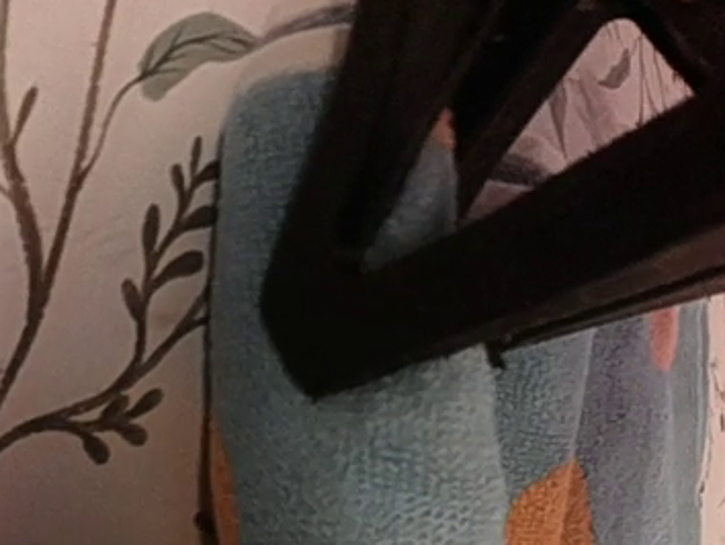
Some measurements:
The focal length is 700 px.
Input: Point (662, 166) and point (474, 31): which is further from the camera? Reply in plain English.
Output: Between point (662, 166) and point (474, 31), the one lying at greater depth is point (474, 31).
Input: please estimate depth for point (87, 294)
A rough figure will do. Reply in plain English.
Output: The distance between the lens and point (87, 294) is 89 millimeters.
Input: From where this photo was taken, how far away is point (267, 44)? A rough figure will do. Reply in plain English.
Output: The range from the camera to point (267, 44) is 116 millimeters.
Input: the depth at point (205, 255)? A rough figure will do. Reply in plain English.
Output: The z-distance from the camera to point (205, 255) is 103 millimeters.
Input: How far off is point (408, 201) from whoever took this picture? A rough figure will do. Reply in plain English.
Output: The range from the camera to point (408, 201) is 86 millimeters.
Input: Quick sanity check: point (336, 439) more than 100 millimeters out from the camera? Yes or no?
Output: No.
